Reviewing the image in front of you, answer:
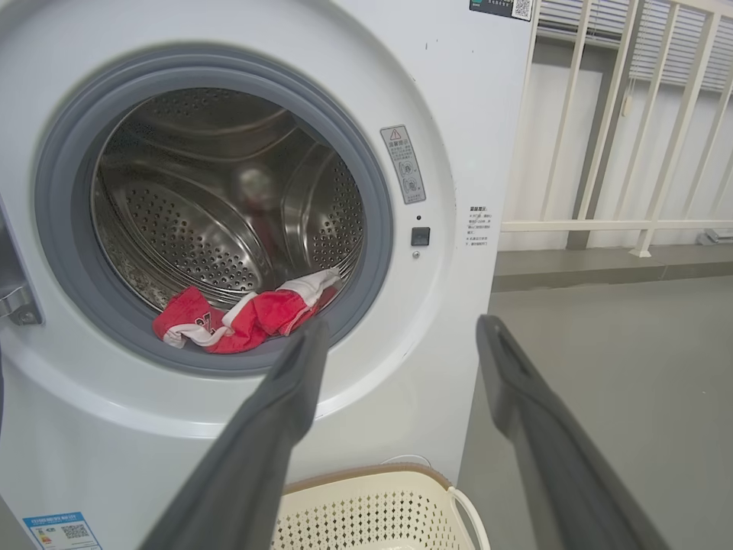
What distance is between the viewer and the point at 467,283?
43.7cm

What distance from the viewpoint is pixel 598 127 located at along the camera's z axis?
1.310m

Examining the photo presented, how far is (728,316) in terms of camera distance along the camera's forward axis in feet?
3.650

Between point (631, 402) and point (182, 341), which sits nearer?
point (182, 341)

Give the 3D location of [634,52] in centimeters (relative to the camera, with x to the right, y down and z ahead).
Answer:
(93.3, -78.1, 118.6)

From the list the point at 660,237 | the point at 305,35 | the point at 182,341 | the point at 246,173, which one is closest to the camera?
the point at 305,35

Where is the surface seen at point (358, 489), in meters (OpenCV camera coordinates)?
(-0.010, 0.281, 0.500)

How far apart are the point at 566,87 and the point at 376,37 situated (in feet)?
4.075

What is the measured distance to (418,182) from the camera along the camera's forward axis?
1.293 ft

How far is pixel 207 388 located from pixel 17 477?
0.227 m

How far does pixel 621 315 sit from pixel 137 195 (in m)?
1.308

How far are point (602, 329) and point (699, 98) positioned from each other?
1.050 metres

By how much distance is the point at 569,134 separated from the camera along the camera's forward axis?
51.64 inches

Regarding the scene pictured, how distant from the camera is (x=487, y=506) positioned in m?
0.586

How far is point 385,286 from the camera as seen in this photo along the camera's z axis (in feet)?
1.442

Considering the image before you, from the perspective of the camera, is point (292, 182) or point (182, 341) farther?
point (292, 182)

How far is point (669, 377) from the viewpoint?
0.861 m

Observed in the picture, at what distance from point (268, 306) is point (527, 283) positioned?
1.083 m

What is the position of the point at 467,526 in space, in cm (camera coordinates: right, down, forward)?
(12.0, 30.0, 44.1)

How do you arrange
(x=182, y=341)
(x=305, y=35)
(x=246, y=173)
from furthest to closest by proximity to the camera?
(x=246, y=173)
(x=182, y=341)
(x=305, y=35)

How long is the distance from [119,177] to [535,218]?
1333 millimetres

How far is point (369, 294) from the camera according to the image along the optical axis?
0.435 metres

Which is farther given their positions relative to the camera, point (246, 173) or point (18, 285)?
point (246, 173)
